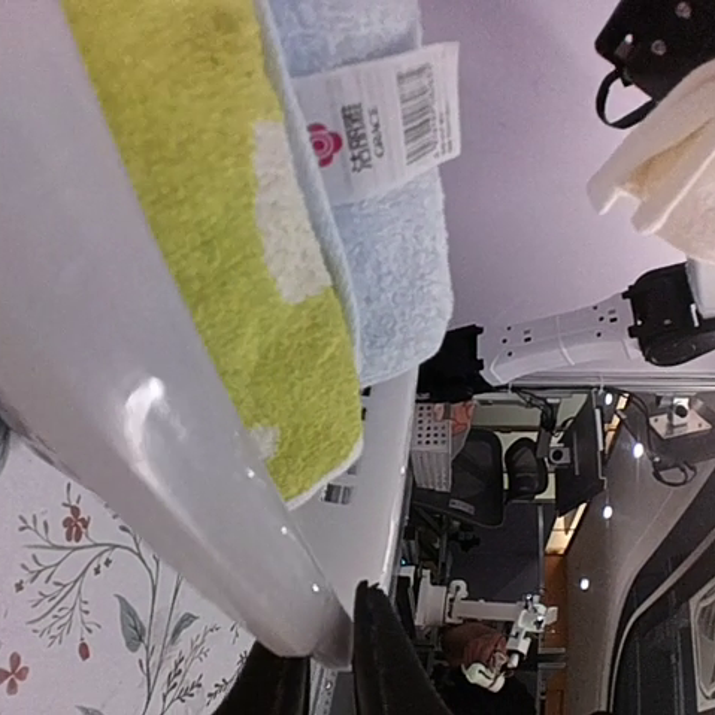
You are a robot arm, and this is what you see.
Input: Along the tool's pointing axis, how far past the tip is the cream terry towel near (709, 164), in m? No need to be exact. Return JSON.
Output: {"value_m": 0.06}
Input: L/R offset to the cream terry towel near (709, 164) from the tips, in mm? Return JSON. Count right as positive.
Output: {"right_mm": 104}
